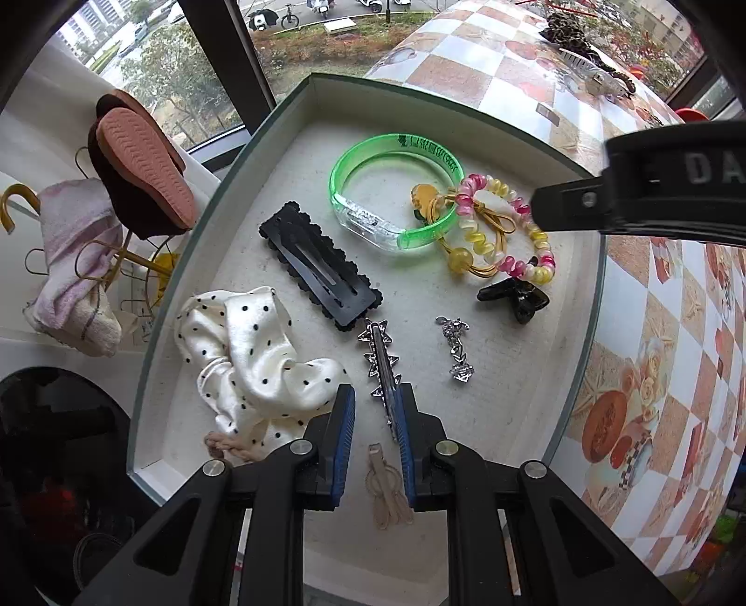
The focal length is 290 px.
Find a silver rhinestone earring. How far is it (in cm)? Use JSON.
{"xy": [455, 347], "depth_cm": 14.5}
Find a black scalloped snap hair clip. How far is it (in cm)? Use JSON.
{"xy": [317, 266], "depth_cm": 14.8}
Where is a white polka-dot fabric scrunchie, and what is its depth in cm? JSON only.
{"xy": [252, 354], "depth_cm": 10.4}
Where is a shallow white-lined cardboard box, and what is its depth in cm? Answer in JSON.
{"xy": [299, 140], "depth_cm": 16.7}
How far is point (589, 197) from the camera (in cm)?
7.2
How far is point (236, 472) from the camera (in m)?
0.067
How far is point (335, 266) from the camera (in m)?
0.147
